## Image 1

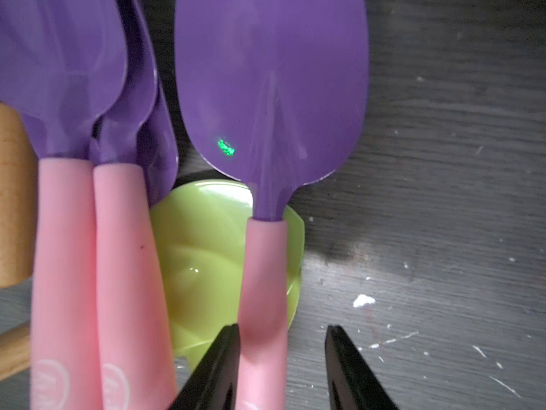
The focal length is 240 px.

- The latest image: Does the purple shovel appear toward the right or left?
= left
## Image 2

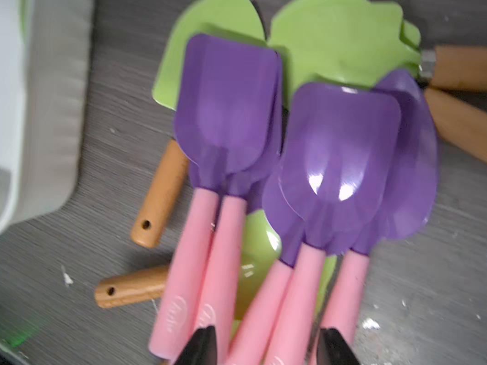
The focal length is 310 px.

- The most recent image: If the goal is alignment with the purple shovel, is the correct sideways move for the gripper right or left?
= right
